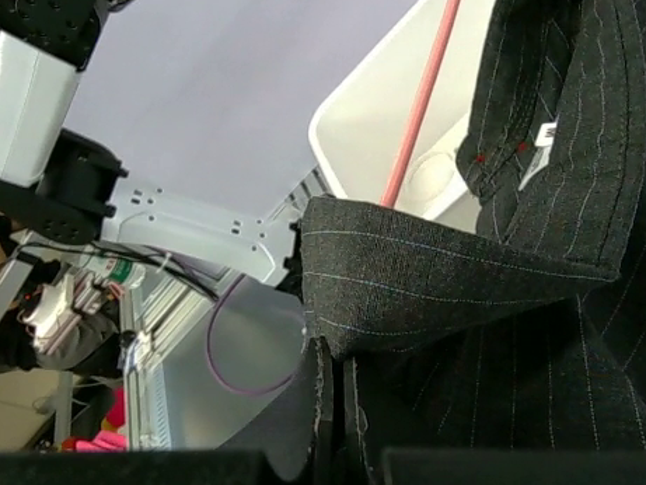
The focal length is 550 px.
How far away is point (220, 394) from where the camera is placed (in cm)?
85.3

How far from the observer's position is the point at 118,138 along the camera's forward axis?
2.687ft

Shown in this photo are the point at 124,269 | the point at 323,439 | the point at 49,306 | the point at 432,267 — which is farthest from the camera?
the point at 49,306

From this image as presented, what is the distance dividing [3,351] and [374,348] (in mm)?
1791

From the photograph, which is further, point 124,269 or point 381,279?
point 124,269

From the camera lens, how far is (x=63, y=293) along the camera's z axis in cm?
145.7

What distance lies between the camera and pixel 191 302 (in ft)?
3.444

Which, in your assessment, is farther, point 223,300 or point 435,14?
point 223,300

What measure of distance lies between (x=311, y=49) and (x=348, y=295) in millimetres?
753

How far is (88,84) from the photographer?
0.762 m

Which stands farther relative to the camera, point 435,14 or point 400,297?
point 435,14

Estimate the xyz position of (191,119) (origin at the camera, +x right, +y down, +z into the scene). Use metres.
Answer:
(-0.195, -0.182, 0.834)

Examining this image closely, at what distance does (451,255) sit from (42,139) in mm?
426

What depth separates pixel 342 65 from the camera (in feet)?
2.779

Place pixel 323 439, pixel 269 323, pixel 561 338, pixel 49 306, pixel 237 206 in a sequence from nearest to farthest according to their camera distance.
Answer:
pixel 323 439 → pixel 561 338 → pixel 269 323 → pixel 237 206 → pixel 49 306

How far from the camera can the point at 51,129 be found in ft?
1.468

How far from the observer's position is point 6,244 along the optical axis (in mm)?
847

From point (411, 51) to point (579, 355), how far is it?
0.566 meters

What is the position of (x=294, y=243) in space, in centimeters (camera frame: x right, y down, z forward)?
(-3.1, 0.1, 61.9)

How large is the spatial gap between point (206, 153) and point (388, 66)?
345 millimetres

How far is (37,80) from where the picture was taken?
0.401 m

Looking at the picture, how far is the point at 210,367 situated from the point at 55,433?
2133 millimetres

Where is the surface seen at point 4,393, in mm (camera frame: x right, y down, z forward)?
(-1645, 781, 2857)
